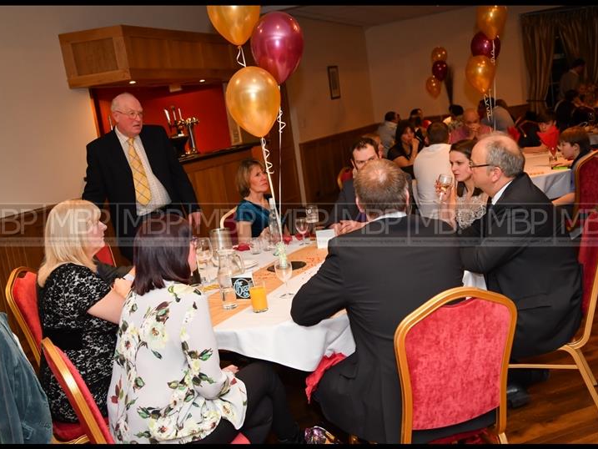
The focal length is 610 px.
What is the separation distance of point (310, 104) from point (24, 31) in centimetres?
574

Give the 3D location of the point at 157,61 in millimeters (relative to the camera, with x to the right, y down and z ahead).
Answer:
(-1451, -1669, 6255)

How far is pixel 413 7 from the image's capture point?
11.1 metres

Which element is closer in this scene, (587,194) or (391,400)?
(391,400)

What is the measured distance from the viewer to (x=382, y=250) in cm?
199

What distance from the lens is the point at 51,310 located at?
2264 mm

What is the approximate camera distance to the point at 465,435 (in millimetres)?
2076

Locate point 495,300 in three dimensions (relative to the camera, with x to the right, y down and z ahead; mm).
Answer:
(605, 232, 1878)

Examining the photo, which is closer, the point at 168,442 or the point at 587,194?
the point at 168,442

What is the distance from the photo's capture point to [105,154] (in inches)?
165

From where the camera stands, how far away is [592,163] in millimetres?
4252

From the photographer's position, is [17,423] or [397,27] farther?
[397,27]

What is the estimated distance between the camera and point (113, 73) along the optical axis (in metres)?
5.63

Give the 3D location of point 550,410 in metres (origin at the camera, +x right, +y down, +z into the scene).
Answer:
(1.18, 0.87, 2.87)

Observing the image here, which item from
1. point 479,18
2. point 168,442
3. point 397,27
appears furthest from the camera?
point 397,27

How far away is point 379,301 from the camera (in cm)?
201

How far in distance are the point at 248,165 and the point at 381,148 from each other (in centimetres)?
87

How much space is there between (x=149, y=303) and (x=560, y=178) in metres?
3.95

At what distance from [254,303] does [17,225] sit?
10.7 feet

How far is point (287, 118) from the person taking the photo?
31.7 ft

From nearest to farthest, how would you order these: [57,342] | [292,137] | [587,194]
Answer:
[57,342]
[587,194]
[292,137]

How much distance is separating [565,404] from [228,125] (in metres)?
6.42

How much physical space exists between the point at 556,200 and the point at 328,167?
254 inches
